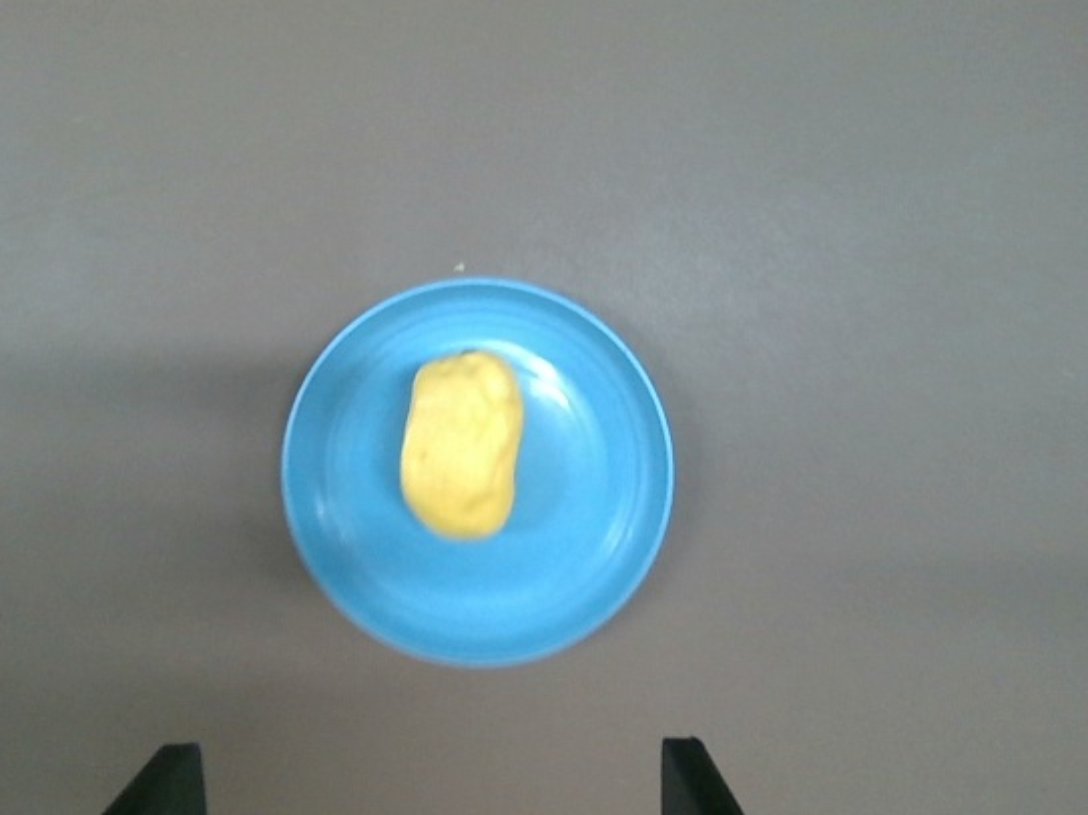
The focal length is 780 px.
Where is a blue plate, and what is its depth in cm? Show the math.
Position in the image: (516, 595)
Opposite edges: (284, 472), (673, 472)
Size in the image = 673 - 284 = 389 px
Real size ≈ 20.0 cm
Depth = focal length * real size / size in the image = 780 * 20.0 / 389 = 40.1 cm
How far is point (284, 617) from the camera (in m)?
0.43
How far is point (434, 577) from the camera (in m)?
0.42
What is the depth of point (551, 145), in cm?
38.3
